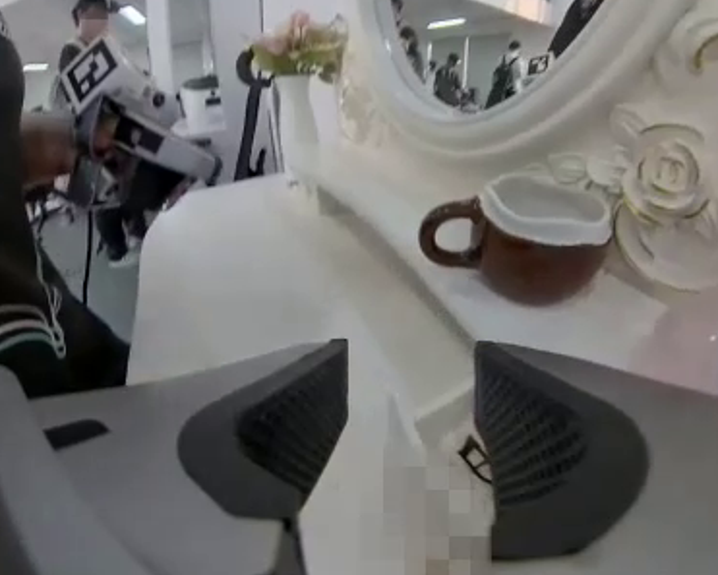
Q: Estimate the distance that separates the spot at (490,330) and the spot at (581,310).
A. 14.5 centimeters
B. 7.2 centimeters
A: B
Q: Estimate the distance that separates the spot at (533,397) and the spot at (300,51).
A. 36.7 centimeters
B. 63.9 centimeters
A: B
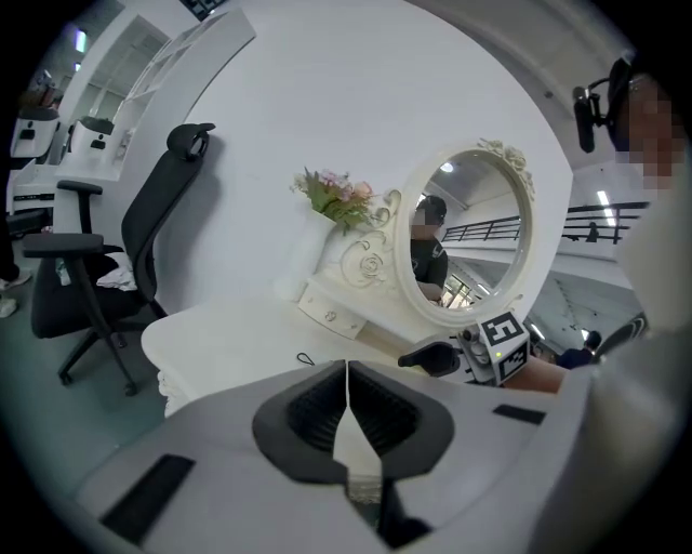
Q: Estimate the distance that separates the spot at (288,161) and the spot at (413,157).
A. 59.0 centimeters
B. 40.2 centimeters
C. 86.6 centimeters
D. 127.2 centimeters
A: B
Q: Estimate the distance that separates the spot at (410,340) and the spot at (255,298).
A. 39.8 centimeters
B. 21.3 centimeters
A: A
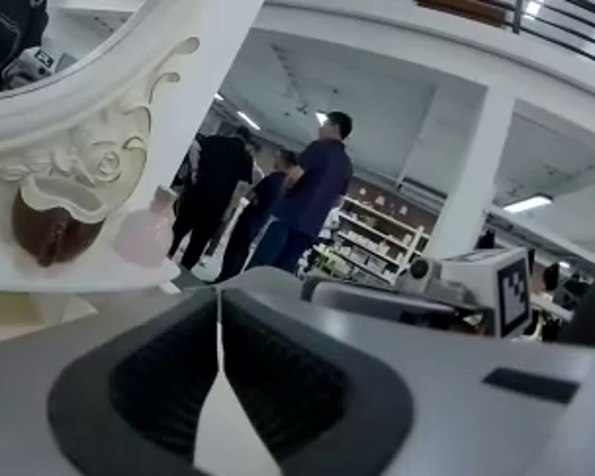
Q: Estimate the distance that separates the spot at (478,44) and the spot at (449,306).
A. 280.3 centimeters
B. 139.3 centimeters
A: A
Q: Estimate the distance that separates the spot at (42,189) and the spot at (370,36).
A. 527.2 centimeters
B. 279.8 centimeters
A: B
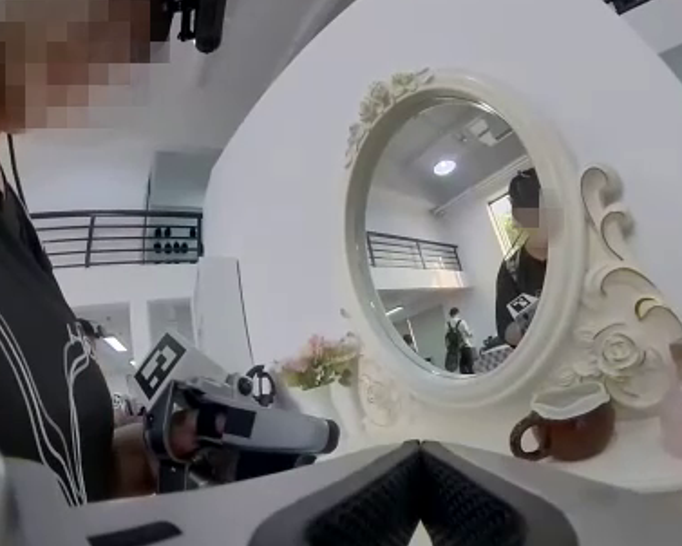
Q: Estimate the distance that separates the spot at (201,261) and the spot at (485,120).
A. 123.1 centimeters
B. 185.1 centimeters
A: B
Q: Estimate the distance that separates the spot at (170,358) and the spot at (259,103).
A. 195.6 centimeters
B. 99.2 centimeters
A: A
